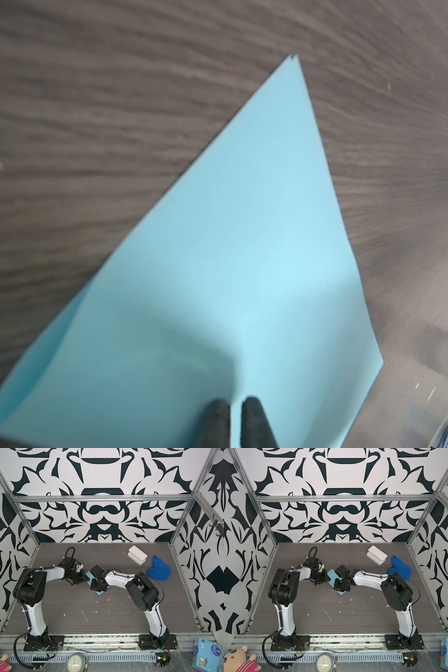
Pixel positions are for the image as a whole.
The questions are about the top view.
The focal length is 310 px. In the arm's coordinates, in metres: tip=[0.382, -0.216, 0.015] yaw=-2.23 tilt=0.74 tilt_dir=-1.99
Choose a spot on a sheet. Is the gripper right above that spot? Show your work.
Sheet: pixel (234, 239)
Going straight down, the gripper lands at: (218, 410)
Gap right in the picture: about 0.005 m
Gap up in the picture: about 0.052 m
Picture right, in the arm's axes = (cos(yaw), sin(yaw)) = (cos(-2.23), sin(-2.23)) = (-0.612, -0.790)
Picture up, in the arm's axes = (-sin(yaw), cos(yaw)) = (0.790, -0.612)
Move = gap right * picture right + gap up * picture up = 0.005 * (-0.612, -0.790) + 0.052 * (0.790, -0.612) = (0.038, -0.036) m
Goal = tip + move = (0.382, -0.216) + (0.038, -0.036) = (0.420, -0.252) m
Length of the move = sqrt(0.038^2 + (-0.036)^2) = 0.052 m
Lined up (within 0.02 m)? 0.052 >= 0.02, so no
